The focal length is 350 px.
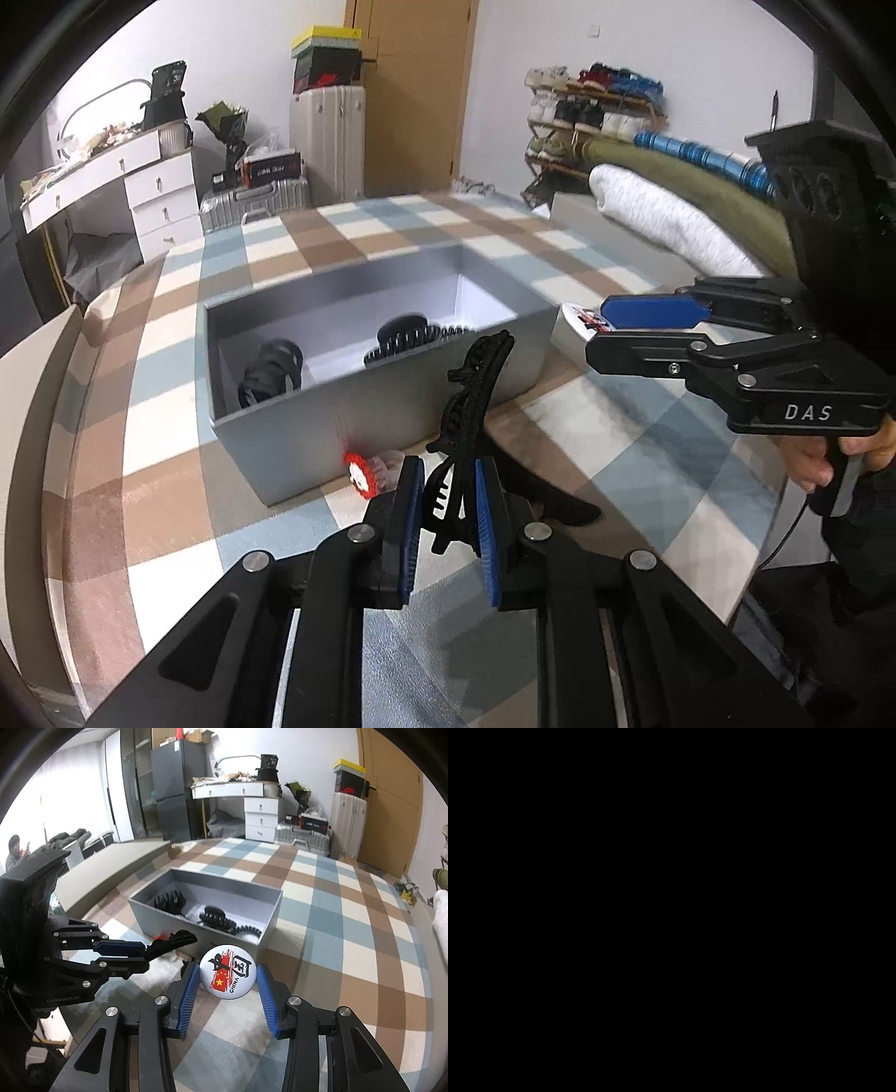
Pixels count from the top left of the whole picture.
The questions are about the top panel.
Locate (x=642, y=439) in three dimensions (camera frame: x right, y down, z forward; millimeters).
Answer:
(131, 39, 203)

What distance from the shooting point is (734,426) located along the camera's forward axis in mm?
84

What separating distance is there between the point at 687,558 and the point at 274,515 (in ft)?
0.727

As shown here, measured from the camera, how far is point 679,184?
12.26 inches

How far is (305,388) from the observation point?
12.1 cm

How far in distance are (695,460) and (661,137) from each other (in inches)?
17.50

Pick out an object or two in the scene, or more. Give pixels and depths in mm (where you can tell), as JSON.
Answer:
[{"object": "black scrunchie", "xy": [272, 373], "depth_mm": 151}, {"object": "long black hair clip", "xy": [471, 414], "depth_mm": 126}, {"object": "red-topped clear ring", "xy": [368, 473]}, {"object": "open grey box", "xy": [314, 426], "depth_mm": 134}]

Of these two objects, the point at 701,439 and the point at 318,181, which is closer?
the point at 701,439

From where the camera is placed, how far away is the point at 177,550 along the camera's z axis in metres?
0.117

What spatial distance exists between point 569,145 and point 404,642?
183.9 cm

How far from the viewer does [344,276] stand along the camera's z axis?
203 millimetres

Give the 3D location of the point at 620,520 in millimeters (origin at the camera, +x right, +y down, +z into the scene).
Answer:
(94, 75, 160)

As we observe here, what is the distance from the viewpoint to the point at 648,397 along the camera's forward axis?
234mm

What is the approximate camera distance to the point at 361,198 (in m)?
1.508

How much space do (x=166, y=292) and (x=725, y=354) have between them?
473 millimetres

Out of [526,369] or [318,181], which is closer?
[526,369]

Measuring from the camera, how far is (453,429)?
134 millimetres

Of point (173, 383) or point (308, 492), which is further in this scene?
point (173, 383)
